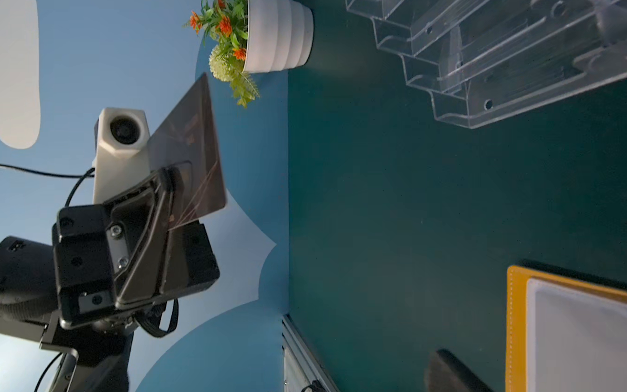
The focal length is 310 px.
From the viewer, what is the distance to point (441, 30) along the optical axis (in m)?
0.22

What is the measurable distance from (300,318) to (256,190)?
277 mm

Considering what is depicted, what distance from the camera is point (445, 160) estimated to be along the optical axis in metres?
0.28

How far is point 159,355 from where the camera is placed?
2.203ft

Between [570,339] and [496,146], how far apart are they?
11.6 centimetres

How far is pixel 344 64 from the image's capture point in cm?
44.8

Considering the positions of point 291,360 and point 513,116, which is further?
point 291,360

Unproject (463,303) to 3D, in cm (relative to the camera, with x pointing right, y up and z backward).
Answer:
(11.6, -8.0, -27.3)

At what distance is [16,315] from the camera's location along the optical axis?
19.9cm

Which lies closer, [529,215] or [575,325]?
[575,325]

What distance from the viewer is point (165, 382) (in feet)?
2.24

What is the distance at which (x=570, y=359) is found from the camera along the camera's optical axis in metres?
0.20

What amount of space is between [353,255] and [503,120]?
0.813ft

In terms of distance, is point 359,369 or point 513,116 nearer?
point 513,116

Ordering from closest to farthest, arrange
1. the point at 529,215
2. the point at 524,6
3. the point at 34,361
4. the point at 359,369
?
the point at 524,6, the point at 529,215, the point at 359,369, the point at 34,361

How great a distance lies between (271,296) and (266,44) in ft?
1.71

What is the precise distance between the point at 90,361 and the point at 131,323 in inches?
2.44

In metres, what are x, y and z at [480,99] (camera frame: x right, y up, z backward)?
(0.119, 0.067, -0.251)

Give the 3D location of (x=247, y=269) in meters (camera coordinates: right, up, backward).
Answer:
(-0.160, -0.161, -0.729)

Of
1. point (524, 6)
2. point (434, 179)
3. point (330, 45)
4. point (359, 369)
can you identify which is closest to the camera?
point (524, 6)

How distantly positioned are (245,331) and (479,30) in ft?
2.34

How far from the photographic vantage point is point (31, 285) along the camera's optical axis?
20.0 cm

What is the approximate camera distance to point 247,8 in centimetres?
48.1
